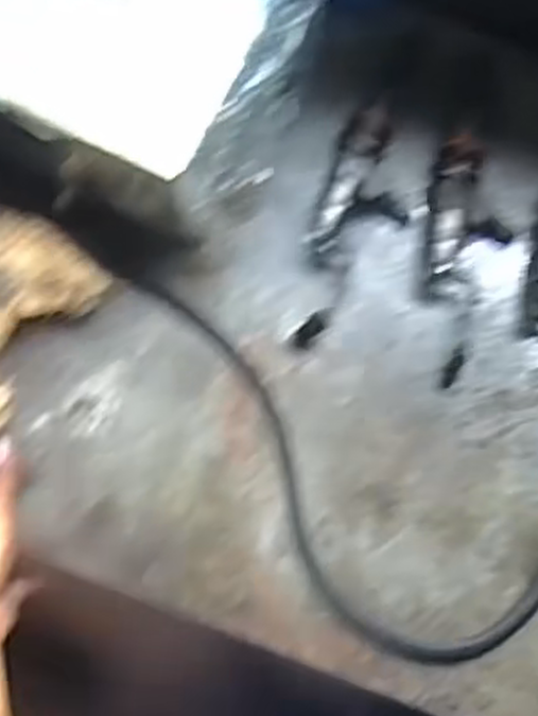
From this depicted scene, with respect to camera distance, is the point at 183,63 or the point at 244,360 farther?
the point at 244,360

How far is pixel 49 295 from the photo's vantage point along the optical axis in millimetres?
615

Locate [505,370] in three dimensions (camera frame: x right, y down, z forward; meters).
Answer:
(0.179, 0.010, 0.635)

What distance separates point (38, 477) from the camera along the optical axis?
1.985 ft

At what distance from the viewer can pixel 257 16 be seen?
1.869 feet

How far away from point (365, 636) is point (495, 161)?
385 millimetres

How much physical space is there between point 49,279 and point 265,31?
0.740 feet

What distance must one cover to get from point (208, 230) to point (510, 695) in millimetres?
405

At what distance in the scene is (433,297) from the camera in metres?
0.642

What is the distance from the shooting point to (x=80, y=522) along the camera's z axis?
23.52 inches

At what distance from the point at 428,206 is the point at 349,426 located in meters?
0.185

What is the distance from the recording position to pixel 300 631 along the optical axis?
0.589 meters

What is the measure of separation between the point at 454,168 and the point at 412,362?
14.7 centimetres

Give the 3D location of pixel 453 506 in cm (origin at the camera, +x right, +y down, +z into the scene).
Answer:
(13.5, 10.9, 60.8)

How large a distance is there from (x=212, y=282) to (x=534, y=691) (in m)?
0.378

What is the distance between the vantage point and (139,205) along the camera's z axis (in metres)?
0.599

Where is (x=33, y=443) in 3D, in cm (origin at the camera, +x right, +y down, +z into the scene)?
(-16.9, 6.3, 60.9)

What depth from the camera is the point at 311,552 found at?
0.601 metres

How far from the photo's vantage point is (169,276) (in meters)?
0.645

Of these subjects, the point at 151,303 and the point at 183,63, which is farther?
the point at 151,303
